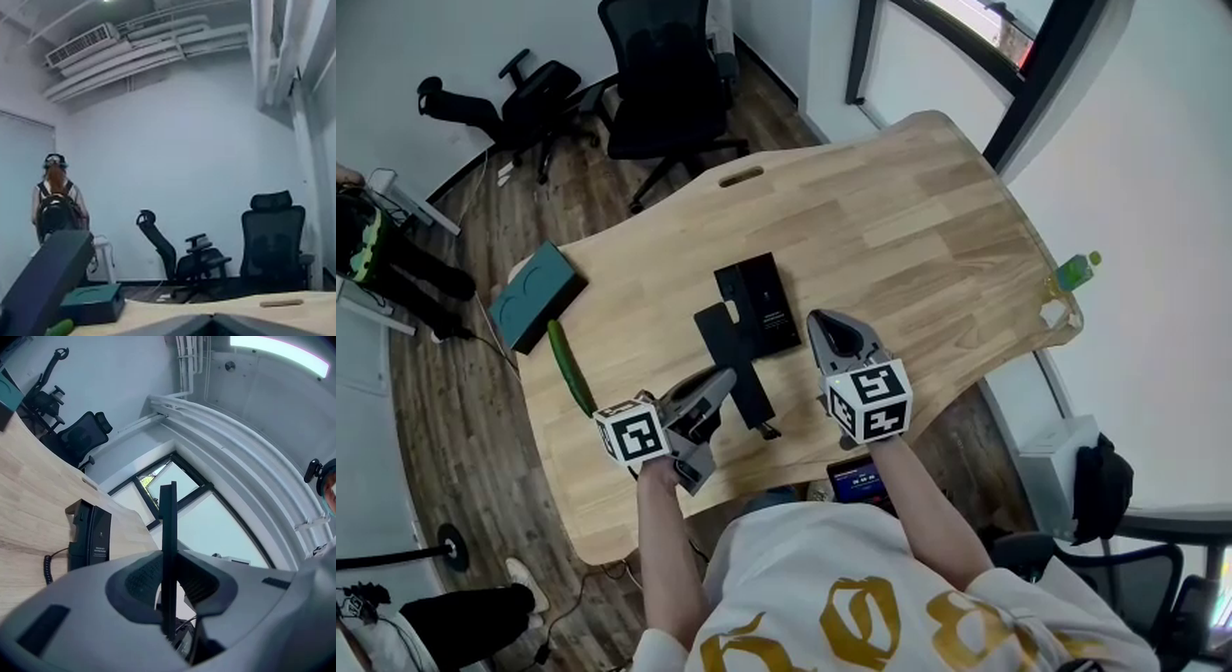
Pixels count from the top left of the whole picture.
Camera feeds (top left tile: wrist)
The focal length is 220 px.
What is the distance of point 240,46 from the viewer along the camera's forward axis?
2.226m

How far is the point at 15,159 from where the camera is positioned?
2477 millimetres

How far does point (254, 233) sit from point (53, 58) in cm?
283.8

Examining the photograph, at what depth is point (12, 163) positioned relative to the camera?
2.436 metres

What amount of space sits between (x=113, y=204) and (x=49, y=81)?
77.21 inches

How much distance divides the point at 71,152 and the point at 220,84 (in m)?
2.189

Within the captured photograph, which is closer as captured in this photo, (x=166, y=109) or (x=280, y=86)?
(x=280, y=86)

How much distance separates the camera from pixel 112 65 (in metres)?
2.542

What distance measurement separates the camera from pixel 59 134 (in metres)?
3.150

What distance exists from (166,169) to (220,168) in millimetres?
626

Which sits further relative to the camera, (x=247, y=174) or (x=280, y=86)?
(x=247, y=174)

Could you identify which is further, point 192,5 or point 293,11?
point 192,5

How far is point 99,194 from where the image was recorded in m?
2.893

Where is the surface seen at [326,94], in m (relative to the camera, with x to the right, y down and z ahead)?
(1.201, -0.629, 1.458)

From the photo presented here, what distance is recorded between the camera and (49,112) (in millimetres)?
3007

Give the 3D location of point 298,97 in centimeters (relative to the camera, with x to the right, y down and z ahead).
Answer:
(109.7, -65.3, 170.8)

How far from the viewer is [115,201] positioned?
2785 millimetres
